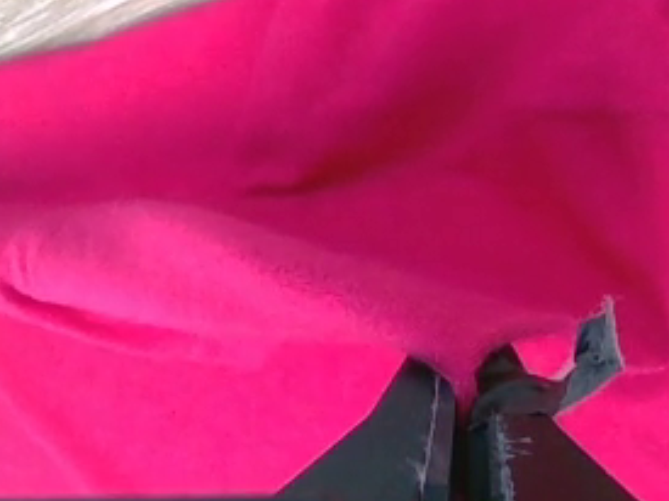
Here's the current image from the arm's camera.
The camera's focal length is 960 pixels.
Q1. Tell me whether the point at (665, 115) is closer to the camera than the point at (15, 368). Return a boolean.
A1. True

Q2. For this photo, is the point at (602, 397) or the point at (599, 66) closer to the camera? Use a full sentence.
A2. Weighing the point at (602, 397) against the point at (599, 66) for camera distance, the nearer is the point at (599, 66).

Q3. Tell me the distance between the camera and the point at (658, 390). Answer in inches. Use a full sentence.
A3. Looking through the camera, the point at (658, 390) is about 9.7 inches away.

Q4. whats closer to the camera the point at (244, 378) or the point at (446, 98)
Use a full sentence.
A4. From the camera's viewpoint, the closer of the point at (244, 378) and the point at (446, 98) is the point at (446, 98).

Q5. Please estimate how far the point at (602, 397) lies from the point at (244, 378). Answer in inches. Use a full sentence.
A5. The 3D distance between the point at (602, 397) and the point at (244, 378) comes to 4.7 inches.

